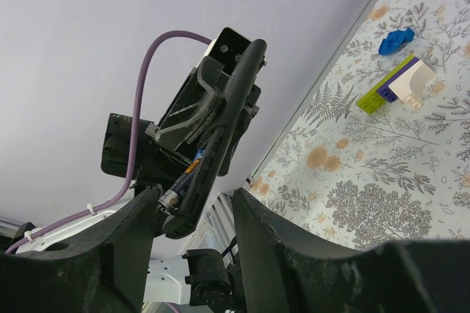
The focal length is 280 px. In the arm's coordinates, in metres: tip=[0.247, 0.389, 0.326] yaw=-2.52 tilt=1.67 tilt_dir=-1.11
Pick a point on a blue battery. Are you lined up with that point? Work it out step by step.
Blue battery: pixel (184, 184)
Going straight down, the gripper lands at: (194, 194)
Offset right in the picture ≈ -0.001 m
Offset up in the picture ≈ 0.004 m
Picture right, in the arm's axes = (cos(yaw), sin(yaw)) = (cos(-2.52), sin(-2.52)) = (-0.813, -0.582)
Picture up, in the arm's axes = (-sin(yaw), cos(yaw)) = (0.582, -0.813)
Move = offset right × picture right + offset up × picture up = -0.001 × (-0.813, -0.582) + 0.004 × (0.582, -0.813) = (0.003, -0.003) m
Goal = tip + move = (0.247, 0.389) + (0.003, -0.003) = (0.250, 0.386) m
Length of the move = √(0.003² + (-0.003)²) = 0.004 m
Lined up (within 0.02 m)? 0.004 < 0.02, so yes
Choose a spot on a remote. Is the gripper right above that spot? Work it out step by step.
Remote: pixel (224, 130)
Going straight down, the gripper lands at: (194, 194)
Offset right in the picture ≈ 0.026 m
Offset up in the picture ≈ 0.031 m
Picture right, in the arm's axes = (cos(yaw), sin(yaw)) = (cos(-2.52), sin(-2.52)) = (-0.813, -0.582)
Picture up, in the arm's axes = (-sin(yaw), cos(yaw)) = (0.582, -0.813)
Move = offset right × picture right + offset up × picture up = 0.026 × (-0.813, -0.582) + 0.031 × (0.582, -0.813) = (-0.003, -0.040) m
Goal = tip + move = (0.247, 0.389) + (-0.003, -0.040) = (0.244, 0.349) m
Length of the move = √((-0.003)² + (-0.040)²) = 0.040 m
Lined up (within 0.02 m)? 0.040 ≥ 0.02, so no
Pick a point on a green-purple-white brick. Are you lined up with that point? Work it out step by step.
Green-purple-white brick: pixel (399, 82)
Going straight down, the gripper lands at: (194, 194)
Offset right in the picture ≈ 0.101 m
Offset up in the picture ≈ 0.270 m
Picture right, in the arm's axes = (cos(yaw), sin(yaw)) = (cos(-2.52), sin(-2.52)) = (-0.813, -0.582)
Picture up, in the arm's axes = (-sin(yaw), cos(yaw)) = (0.582, -0.813)
Move = offset right × picture right + offset up × picture up = 0.101 × (-0.813, -0.582) + 0.270 × (0.582, -0.813) = (0.075, -0.278) m
Goal = tip + move = (0.247, 0.389) + (0.075, -0.278) = (0.322, 0.111) m
Length of the move = √(0.075² + (-0.278)²) = 0.288 m
Lined up (within 0.02 m)? 0.288 ≥ 0.02, so no
